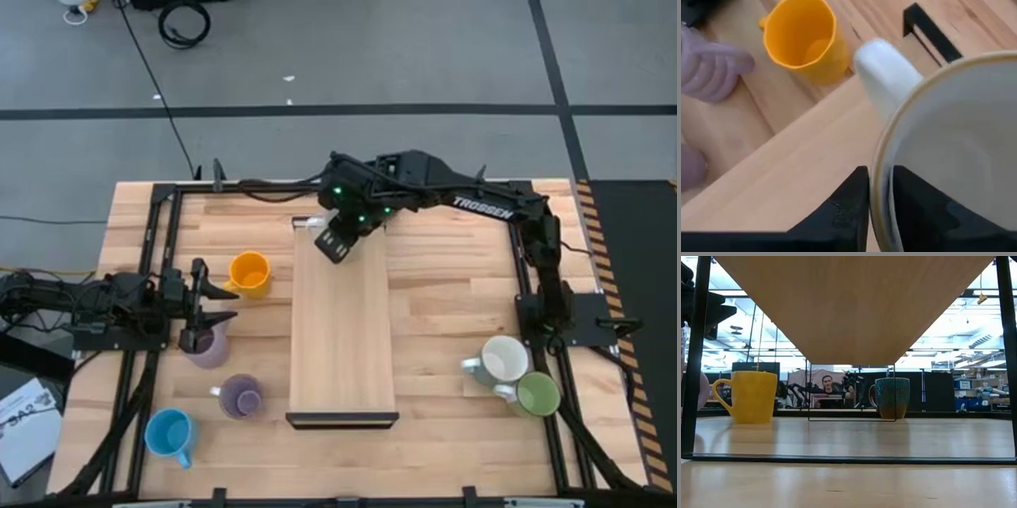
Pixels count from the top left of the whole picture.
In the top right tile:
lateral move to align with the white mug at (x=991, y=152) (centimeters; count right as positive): 5
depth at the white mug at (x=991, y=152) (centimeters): 12
